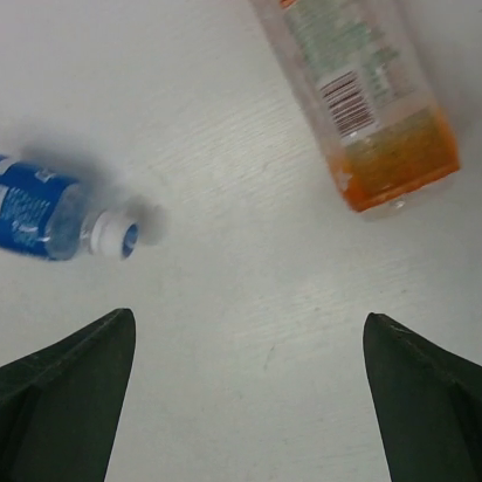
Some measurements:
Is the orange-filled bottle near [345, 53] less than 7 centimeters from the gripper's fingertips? No.
